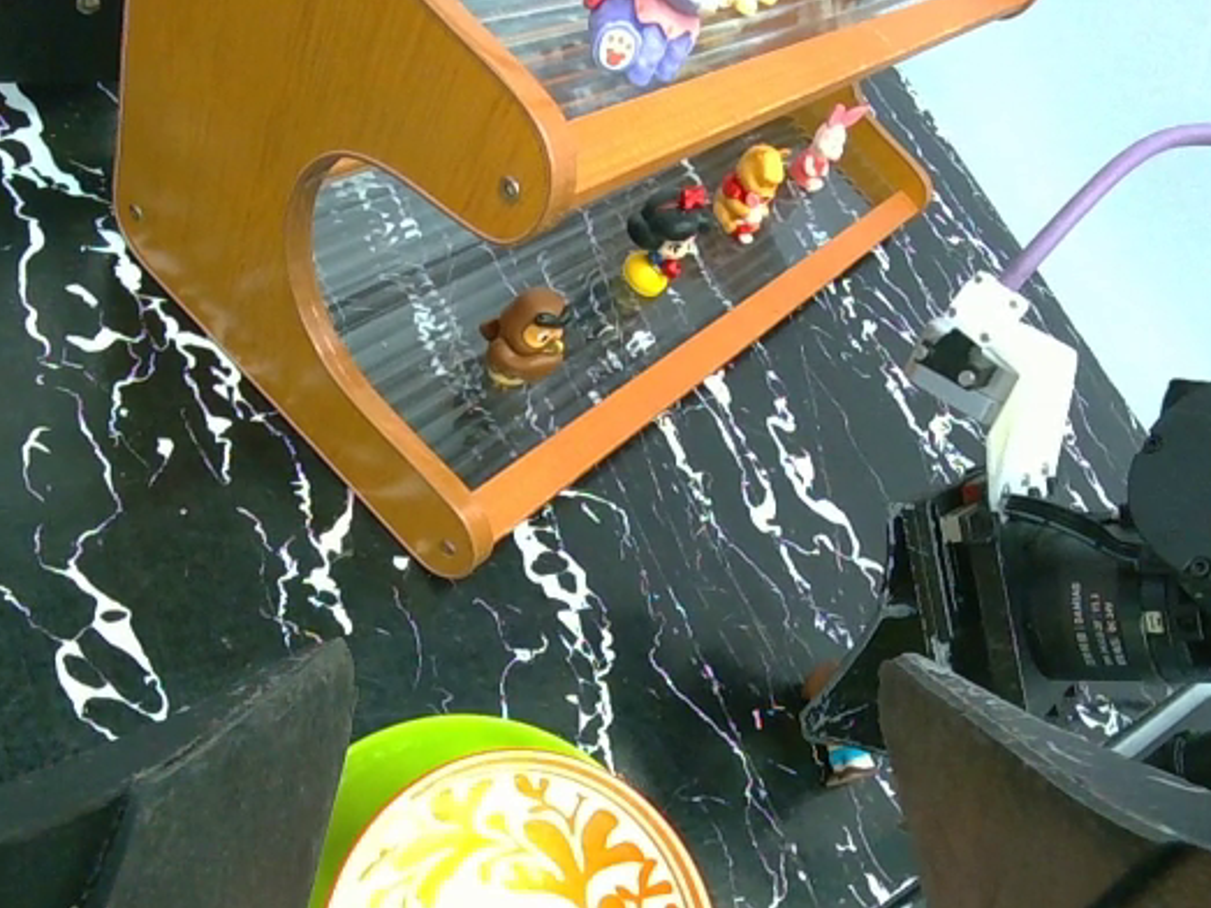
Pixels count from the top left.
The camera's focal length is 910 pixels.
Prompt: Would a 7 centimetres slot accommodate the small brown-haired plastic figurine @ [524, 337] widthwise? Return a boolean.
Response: True

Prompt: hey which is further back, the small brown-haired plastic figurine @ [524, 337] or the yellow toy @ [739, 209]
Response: yellow toy

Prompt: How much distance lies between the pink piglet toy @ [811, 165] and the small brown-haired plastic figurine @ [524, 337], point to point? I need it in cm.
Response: 30.9

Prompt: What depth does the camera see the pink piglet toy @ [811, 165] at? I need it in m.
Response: 0.561

